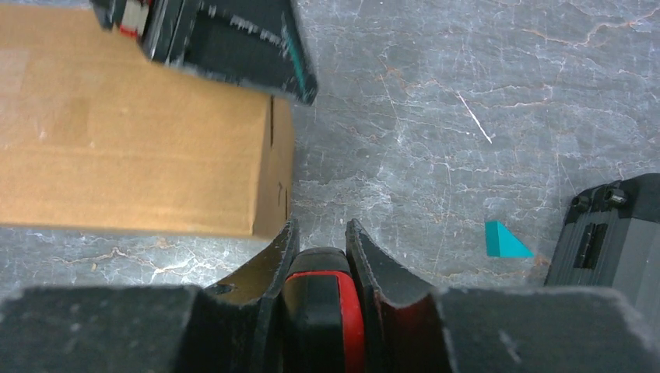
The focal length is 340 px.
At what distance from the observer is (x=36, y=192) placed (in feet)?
0.495

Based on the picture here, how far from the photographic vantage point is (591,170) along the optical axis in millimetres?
367

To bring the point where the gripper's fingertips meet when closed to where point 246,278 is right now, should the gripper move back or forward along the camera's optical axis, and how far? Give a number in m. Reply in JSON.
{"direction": "back", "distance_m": 0.067}

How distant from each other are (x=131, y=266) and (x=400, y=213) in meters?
0.275

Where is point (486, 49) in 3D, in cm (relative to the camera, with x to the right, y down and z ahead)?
(18.4, -16.2, 39.0)

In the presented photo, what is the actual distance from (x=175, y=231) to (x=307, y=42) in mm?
299

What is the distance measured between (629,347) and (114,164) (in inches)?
7.07

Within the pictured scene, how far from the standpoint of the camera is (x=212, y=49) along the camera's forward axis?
137 millimetres

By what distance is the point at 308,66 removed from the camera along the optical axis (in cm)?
16.6

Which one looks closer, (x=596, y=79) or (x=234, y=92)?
(x=234, y=92)

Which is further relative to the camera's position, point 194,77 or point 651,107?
point 651,107

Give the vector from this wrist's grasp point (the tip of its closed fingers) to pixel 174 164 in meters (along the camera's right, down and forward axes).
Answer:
(-0.070, -0.028, 0.008)

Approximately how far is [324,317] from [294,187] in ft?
0.921

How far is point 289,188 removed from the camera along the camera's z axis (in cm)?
31.6

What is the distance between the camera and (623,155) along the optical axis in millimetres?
372

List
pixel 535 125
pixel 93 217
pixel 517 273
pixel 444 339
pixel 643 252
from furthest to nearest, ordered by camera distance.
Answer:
pixel 535 125
pixel 517 273
pixel 643 252
pixel 93 217
pixel 444 339

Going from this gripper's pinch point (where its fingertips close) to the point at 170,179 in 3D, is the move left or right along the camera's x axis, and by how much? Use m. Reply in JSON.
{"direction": "left", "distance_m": 0.072}

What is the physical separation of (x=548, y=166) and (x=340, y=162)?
22.8cm

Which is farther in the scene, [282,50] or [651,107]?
[651,107]

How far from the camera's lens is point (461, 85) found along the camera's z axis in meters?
0.380

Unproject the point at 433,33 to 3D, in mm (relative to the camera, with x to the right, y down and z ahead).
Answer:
(122, -180, 391)

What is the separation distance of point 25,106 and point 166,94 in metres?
0.065

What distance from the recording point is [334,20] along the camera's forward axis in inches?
15.30

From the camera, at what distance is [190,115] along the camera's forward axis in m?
0.162

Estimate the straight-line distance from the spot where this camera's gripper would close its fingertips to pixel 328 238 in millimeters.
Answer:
196

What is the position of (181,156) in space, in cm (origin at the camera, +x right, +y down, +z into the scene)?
(-6.9, -1.5, 15.8)

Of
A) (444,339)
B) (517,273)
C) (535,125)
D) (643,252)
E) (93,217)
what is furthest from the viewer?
(535,125)
